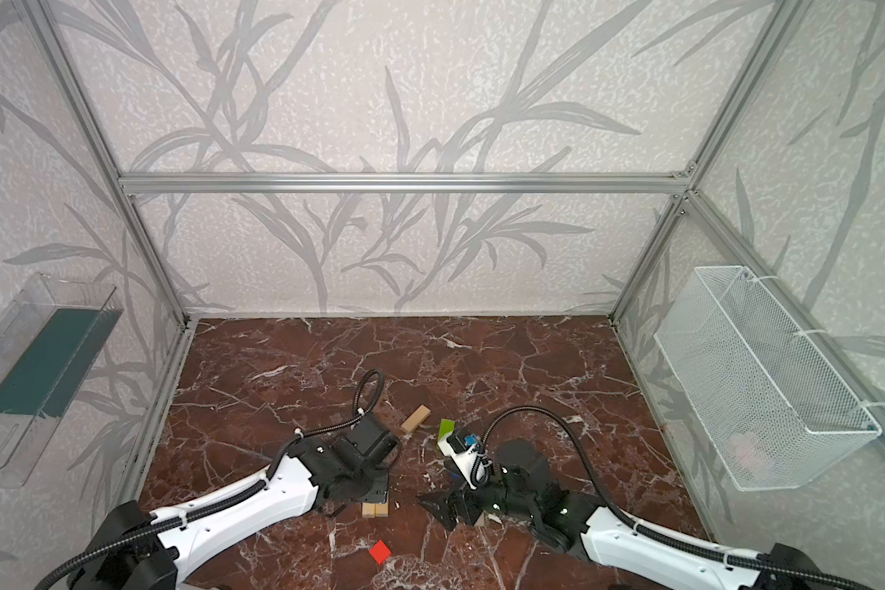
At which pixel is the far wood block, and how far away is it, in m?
(417, 416), 1.027 m
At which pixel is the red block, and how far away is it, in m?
(380, 551), 0.847 m
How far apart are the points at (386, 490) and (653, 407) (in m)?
0.76
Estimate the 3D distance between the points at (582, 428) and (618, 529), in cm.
49.2
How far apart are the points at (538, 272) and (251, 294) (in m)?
0.76
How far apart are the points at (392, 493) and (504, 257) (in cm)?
64.1
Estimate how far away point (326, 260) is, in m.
1.15
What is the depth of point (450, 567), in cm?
83.3
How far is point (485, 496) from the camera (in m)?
0.72
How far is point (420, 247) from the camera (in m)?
1.12
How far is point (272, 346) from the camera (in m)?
1.18
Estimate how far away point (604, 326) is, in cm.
122.7
